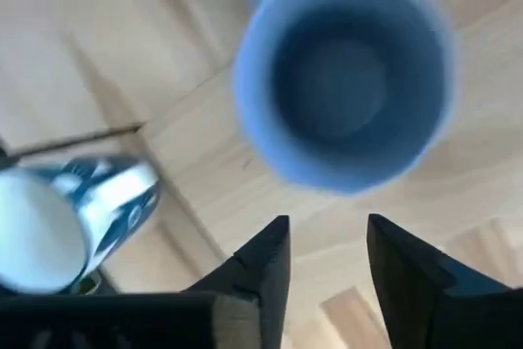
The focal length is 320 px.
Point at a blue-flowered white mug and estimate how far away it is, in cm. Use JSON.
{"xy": [66, 208], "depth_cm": 19.3}
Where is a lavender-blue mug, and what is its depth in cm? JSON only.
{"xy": [344, 79], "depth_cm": 21.5}
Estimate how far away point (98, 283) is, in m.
0.318
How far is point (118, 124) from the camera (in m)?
0.286
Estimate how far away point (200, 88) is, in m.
0.228
